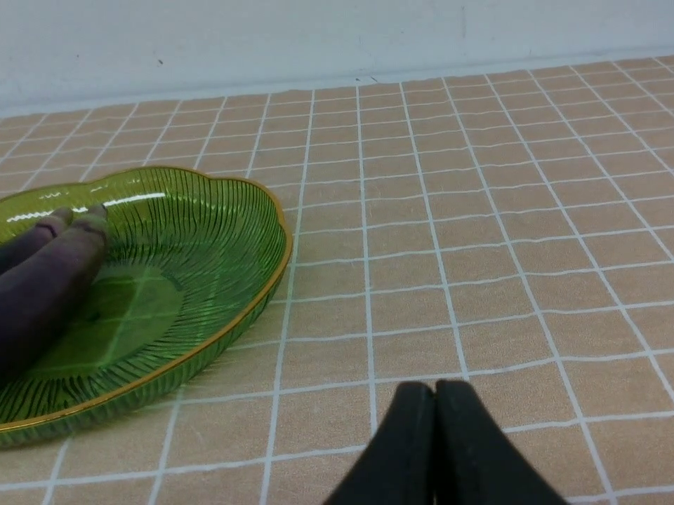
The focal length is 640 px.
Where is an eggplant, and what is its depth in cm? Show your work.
Position in the image: (8, 318)
Edge pixels: (4, 272), (53, 343)
Size in the image = sqrt((53 - 4)^2 + (343 - 272)^2) = 86 px
True size ≈ 4.4 cm
Depth = focal length * true size / size in the image = 640 * 4.4 / 86 = 32.7 cm
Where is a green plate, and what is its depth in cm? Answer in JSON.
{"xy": [182, 290], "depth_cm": 39.9}
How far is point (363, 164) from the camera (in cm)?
54.1
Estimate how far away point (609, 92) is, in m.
0.643
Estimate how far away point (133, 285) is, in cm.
40.7
